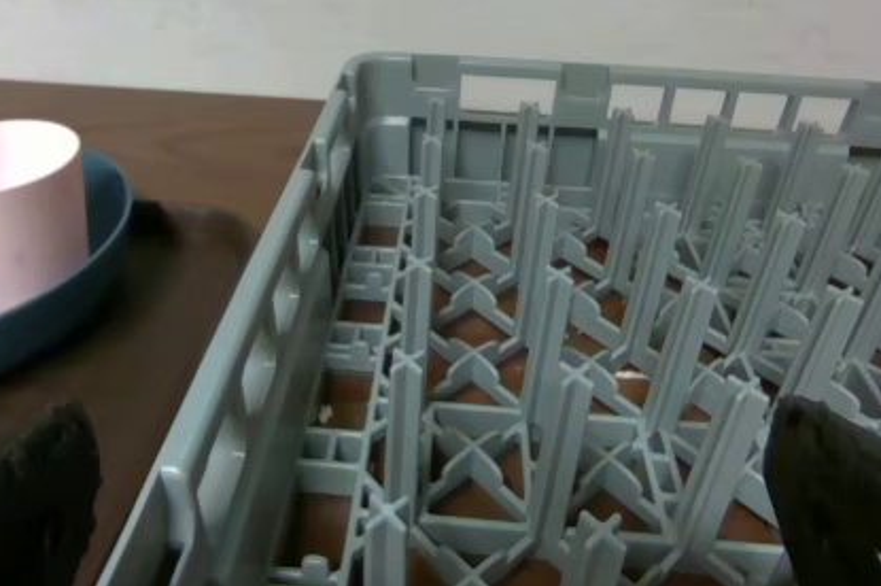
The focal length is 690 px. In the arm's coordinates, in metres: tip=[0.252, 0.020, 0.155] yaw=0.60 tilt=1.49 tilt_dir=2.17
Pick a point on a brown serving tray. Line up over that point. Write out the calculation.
Brown serving tray: at (122, 368)
Where the gripper would land: below the picture
Gap right in the picture: about -0.140 m
Gap up in the picture: about 0.180 m
Picture right, in the arm's axes = (cos(yaw), sin(yaw)) = (cos(0.60), sin(0.60)) = (0.825, 0.565)
Picture up, in the arm's axes = (-sin(yaw), cos(yaw)) = (-0.565, 0.825)
Move = gap right * picture right + gap up * picture up = -0.140 * (0.825, 0.565) + 0.180 * (-0.565, 0.825) = (-0.217, 0.069) m
Goal = tip + move = (0.252, 0.020) + (-0.217, 0.069) = (0.035, 0.089) m
Distance to move = sqrt((-0.217)^2 + 0.069^2) = 0.228 m
Lined up before the move (within 0.02 m)? 0.228 >= 0.02, so no
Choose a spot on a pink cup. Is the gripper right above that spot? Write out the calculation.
Pink cup: at (1, 219)
Where the gripper would land: below the picture
Gap right in the picture: about -0.181 m
Gap up in the picture: about 0.189 m
Picture right, in the arm's axes = (cos(yaw), sin(yaw)) = (cos(0.60), sin(0.60)) = (0.825, 0.565)
Picture up, in the arm's axes = (-sin(yaw), cos(yaw)) = (-0.565, 0.825)
Move = gap right * picture right + gap up * picture up = -0.181 * (0.825, 0.565) + 0.189 * (-0.565, 0.825) = (-0.256, 0.054) m
Goal = tip + move = (0.252, 0.020) + (-0.256, 0.054) = (-0.004, 0.074) m
Distance to move = sqrt((-0.256)^2 + 0.054^2) = 0.262 m
Lined up (within 0.02 m)? 0.262 >= 0.02, so no
